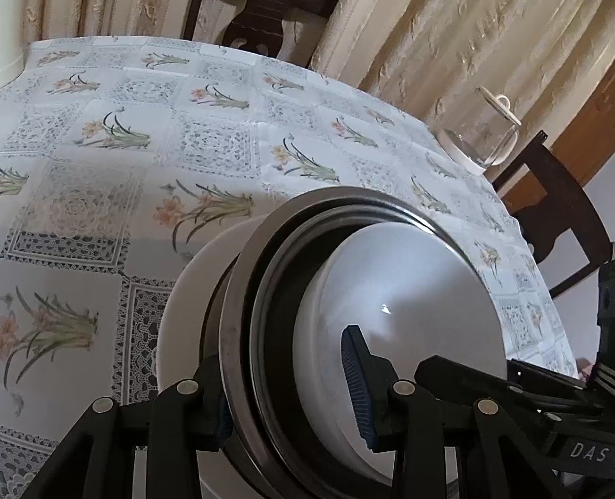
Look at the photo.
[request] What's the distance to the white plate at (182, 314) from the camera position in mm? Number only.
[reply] 123
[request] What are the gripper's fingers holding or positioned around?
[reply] The side of the nested bowls
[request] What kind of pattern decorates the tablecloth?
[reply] The tablecloth has sprigs of orange-pink flowers with green leaves among lace-like patches.
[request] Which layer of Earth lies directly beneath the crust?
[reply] The mantle
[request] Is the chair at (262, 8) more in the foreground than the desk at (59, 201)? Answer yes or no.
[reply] no
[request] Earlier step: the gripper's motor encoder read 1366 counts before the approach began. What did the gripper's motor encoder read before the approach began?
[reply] The gripper's motor encoder read 1366 counts.
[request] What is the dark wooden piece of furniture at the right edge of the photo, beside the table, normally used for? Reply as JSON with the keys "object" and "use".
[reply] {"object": "chair", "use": "sitting"}
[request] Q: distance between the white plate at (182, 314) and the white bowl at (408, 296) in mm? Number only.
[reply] 115
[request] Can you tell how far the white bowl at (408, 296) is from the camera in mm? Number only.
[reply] 148
